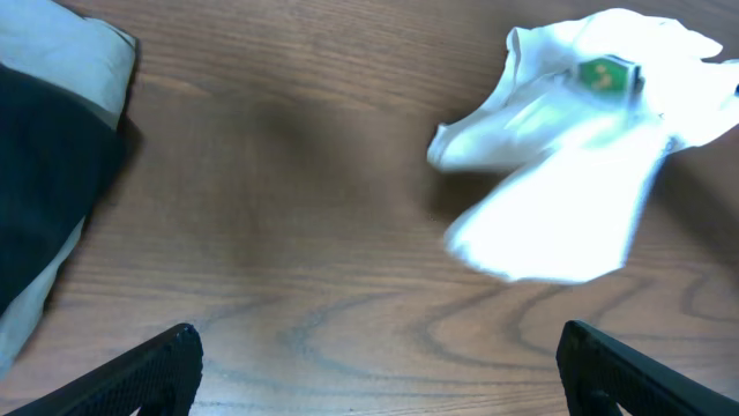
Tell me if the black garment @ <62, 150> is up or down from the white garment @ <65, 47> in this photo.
Down
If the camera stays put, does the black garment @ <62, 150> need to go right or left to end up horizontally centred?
Right
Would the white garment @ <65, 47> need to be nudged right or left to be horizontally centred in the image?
Right
